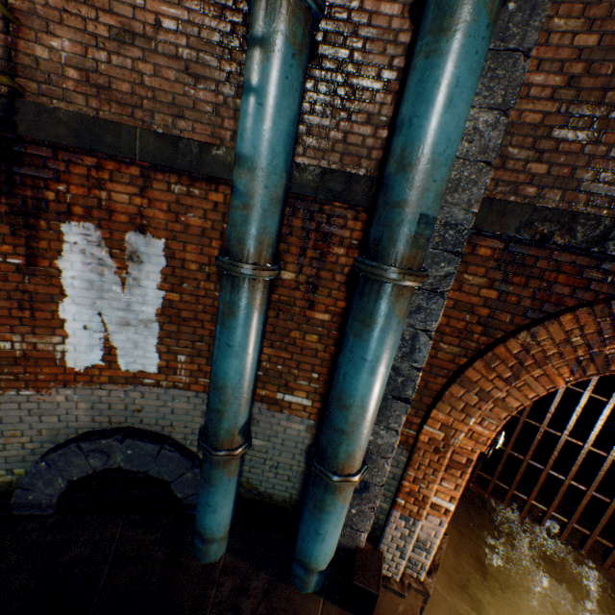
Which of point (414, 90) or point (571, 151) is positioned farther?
point (571, 151)

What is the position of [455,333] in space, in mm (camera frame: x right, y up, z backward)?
(1503, -268, -3113)

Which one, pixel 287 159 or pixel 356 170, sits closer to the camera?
pixel 287 159

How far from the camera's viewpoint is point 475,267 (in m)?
2.92

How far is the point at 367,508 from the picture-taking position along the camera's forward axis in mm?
3688

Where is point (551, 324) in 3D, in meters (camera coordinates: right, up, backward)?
(2.13, -0.15, -2.68)

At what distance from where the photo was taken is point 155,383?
11.9 feet

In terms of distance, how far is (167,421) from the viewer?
12.5 ft

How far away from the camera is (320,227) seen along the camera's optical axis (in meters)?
3.12

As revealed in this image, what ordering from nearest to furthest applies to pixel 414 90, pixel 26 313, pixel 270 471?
pixel 414 90 < pixel 26 313 < pixel 270 471

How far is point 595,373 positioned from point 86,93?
5.11m

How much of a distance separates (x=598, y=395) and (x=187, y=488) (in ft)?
20.6

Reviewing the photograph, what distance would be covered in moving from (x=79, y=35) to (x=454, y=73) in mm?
2979

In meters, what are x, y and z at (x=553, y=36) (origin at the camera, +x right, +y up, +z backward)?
(1.92, 2.11, -2.39)

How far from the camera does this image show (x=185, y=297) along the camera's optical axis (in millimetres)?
3348

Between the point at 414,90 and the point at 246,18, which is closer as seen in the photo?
the point at 414,90

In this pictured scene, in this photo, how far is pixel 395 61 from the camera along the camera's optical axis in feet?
8.75

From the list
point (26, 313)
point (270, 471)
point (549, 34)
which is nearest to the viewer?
point (549, 34)

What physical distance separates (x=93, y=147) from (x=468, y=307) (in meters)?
3.75

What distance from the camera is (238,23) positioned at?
2643 millimetres

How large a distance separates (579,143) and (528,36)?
2.98 feet

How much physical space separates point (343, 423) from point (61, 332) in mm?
3095

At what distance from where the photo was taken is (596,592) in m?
4.82
